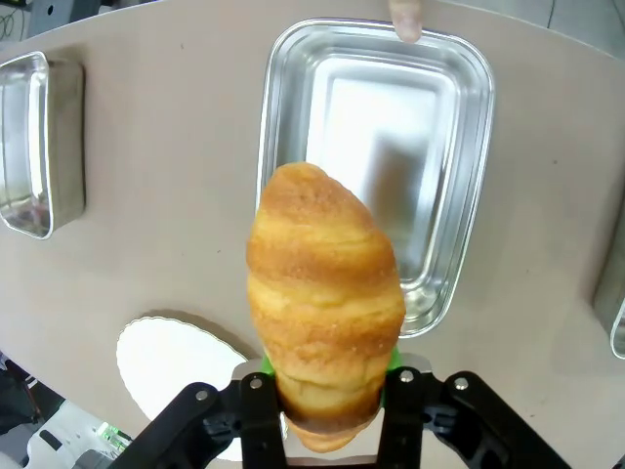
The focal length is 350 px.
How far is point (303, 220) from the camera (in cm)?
9.5
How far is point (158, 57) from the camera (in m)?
0.247
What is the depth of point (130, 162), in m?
0.288
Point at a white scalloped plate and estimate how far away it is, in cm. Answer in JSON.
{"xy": [166, 356], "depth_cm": 34.8}
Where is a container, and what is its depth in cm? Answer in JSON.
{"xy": [392, 114], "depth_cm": 22.6}
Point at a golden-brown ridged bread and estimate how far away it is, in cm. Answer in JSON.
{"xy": [324, 290], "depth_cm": 9.5}
